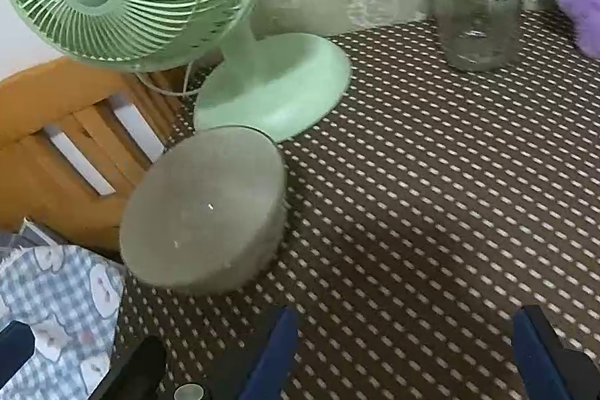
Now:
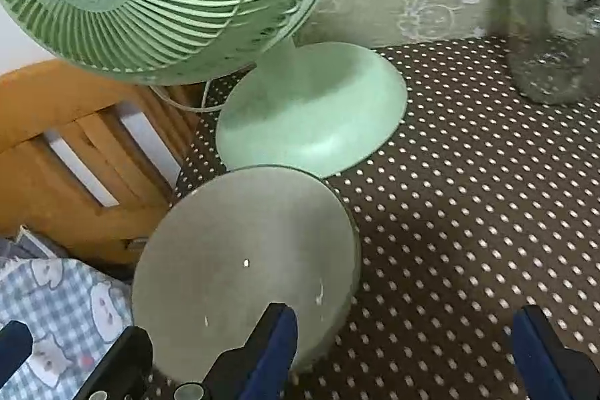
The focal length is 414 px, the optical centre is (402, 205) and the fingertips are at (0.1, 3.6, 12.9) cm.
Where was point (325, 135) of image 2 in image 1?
[280, 107]
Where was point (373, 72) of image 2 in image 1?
[322, 55]
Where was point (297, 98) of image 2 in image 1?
[259, 80]
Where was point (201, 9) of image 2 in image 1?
[170, 9]
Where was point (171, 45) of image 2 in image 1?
[150, 38]
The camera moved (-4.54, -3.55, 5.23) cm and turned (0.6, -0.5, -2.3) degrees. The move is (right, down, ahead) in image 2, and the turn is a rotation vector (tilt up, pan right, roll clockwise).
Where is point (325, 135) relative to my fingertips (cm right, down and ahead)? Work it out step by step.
Same point in image 1: (280, 107)
Lens distortion: too large to triangulate
Estimated depth ≈ 30.2 cm
Right of the camera ≈ -5.8 cm
Down from the camera ≈ -5.2 cm
Offset = (right, down, depth) - fingertips = (-5.8, -5.2, 30.2) - (0.1, 3.6, 12.9) = (-5.9, -8.8, 17.3) cm
Between the fingers? no
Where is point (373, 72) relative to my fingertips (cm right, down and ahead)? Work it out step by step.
Same point in image 1: (322, 55)
Lens distortion: too large to triangulate
Estimated depth ≈ 33.6 cm
Right of the camera ≈ -2.5 cm
Down from the camera ≈ -11.2 cm
Offset = (right, down, depth) - fingertips = (-2.5, -11.2, 33.6) - (0.1, 3.6, 12.9) = (-2.6, -14.8, 20.7) cm
Between the fingers? no
